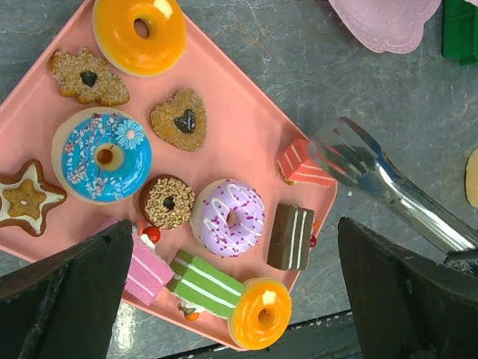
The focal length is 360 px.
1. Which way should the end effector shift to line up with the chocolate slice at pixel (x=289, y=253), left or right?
Going by the photo, right.
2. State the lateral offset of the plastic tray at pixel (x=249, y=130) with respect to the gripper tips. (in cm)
Around 1.4 centimeters right.
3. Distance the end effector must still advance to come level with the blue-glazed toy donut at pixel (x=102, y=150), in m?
Roughly 0.104 meters.
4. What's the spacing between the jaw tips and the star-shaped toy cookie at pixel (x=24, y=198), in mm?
It measures 162 millimeters.
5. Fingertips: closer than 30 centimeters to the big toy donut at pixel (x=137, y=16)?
yes
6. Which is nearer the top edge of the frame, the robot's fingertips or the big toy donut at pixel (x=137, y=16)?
The big toy donut at pixel (x=137, y=16) is nearer the top of the frame than the robot's fingertips.
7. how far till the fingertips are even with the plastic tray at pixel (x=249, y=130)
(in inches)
7.1 inches from the fingertips.
